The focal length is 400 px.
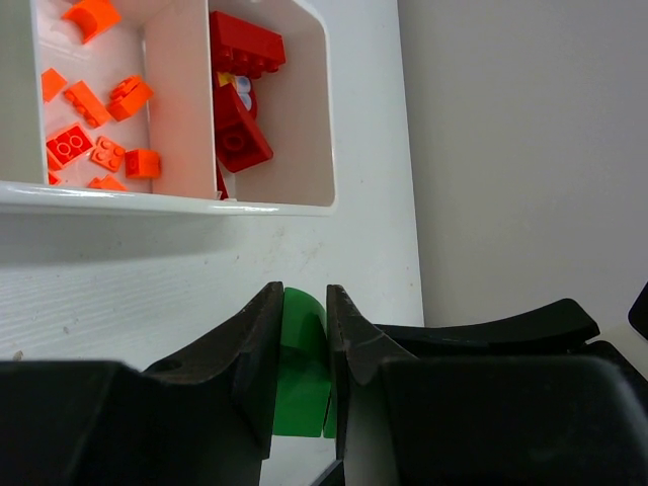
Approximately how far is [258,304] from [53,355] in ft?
0.536

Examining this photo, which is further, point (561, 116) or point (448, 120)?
point (448, 120)

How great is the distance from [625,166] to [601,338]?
464mm

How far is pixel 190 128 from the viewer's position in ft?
0.763

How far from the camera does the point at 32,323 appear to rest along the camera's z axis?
20.6 centimetres

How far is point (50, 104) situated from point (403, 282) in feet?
1.615

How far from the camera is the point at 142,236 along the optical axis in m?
0.259

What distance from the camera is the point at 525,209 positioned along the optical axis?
23.74 inches

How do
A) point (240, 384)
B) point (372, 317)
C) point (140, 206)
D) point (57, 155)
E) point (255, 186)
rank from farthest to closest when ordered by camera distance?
1. point (372, 317)
2. point (255, 186)
3. point (57, 155)
4. point (140, 206)
5. point (240, 384)

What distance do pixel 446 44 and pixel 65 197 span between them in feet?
2.176

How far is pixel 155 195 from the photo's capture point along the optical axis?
16.5 centimetres

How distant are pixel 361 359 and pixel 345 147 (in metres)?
0.424

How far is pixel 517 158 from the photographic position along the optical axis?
60.1 centimetres

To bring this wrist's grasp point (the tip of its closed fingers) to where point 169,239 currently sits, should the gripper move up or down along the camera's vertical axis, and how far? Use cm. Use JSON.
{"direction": "up", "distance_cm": 2.3}

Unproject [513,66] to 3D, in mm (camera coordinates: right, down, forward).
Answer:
(283, -274, 590)

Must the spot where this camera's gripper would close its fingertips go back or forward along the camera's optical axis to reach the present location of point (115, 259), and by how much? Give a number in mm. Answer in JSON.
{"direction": "forward", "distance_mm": 94}

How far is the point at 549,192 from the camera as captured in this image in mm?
582

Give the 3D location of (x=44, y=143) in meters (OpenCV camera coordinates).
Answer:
(-0.110, -0.041, 0.153)

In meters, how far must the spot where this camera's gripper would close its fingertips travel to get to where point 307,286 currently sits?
0.256

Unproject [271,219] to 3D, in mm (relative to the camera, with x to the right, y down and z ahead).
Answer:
(-50, -27, 364)

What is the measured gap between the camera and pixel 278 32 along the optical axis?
28.0 cm

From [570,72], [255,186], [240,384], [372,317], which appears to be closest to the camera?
[240,384]

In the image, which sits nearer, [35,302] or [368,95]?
[35,302]

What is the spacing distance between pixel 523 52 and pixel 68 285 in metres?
0.647

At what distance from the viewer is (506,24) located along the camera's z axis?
0.588 metres

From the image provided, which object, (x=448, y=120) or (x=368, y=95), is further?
(x=448, y=120)

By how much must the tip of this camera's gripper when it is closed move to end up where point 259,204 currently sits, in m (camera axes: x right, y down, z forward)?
(-0.031, -0.041, 0.068)
